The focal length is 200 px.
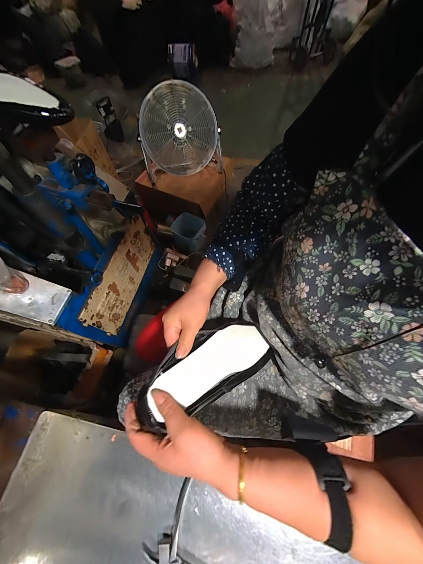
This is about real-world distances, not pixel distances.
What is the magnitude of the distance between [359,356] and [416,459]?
159 millimetres

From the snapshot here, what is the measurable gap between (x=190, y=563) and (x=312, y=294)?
47.6 cm

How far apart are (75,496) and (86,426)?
10.8 centimetres

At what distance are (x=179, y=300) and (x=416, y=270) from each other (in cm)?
27.9

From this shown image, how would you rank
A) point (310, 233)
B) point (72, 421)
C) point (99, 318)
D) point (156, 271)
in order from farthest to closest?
1. point (156, 271)
2. point (99, 318)
3. point (72, 421)
4. point (310, 233)

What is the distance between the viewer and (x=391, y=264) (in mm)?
175

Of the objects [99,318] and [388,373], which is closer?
[388,373]

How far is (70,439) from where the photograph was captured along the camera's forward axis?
39.9 cm

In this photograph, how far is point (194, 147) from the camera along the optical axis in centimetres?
146.1

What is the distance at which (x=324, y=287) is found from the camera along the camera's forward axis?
232mm

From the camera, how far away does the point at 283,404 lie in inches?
14.48

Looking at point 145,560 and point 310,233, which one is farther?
point 145,560

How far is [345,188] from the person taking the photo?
19.4 cm

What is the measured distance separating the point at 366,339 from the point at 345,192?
0.476 feet

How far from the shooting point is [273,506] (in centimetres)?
21.4

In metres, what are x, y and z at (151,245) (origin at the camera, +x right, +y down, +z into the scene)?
(-0.366, -0.225, 1.200)

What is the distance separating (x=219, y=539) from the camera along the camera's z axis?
0.337 meters

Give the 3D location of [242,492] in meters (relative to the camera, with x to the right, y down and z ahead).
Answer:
(0.034, 0.232, 0.218)

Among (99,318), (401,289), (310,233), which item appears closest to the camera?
(401,289)

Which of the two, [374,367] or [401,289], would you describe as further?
[374,367]

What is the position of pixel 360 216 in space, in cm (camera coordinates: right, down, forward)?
(14.1, -6.2, 18.8)

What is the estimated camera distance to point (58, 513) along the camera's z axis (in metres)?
0.356

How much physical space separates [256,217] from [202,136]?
1.357 m
